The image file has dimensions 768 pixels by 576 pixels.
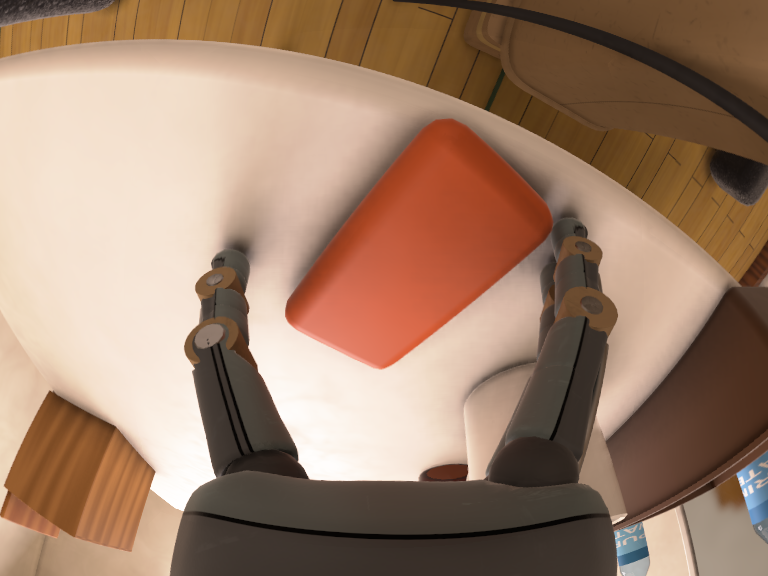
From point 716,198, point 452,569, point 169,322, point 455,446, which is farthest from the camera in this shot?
point 716,198

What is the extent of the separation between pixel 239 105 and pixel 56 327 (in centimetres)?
25.1

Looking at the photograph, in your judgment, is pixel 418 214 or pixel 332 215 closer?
pixel 418 214

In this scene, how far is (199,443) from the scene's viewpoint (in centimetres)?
27.2

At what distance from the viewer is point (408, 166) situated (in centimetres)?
8.6

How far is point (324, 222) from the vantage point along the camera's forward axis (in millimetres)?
116

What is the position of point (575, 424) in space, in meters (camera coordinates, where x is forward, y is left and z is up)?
(0.048, -0.033, -0.024)

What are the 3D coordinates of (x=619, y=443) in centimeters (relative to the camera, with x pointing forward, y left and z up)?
(21.9, -20.9, -13.8)

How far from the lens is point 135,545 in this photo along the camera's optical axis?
1.888 m

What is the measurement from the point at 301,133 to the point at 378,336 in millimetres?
78

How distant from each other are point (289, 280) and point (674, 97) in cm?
41.1

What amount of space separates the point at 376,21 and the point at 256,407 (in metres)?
0.826

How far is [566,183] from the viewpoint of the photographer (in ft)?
0.332

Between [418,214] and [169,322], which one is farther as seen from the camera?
[169,322]

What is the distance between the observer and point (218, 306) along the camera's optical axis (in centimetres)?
8.9

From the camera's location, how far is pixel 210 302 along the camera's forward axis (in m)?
0.094

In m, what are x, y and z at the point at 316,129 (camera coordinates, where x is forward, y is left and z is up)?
(0.094, 0.021, 0.050)

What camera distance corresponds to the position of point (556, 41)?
30.4 centimetres

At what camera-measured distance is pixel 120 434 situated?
303 millimetres

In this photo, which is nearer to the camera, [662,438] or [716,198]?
[662,438]

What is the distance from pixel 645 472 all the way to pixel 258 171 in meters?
0.317

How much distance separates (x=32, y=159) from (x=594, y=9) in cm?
49.4

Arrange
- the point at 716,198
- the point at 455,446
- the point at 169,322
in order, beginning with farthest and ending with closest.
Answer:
the point at 716,198
the point at 455,446
the point at 169,322
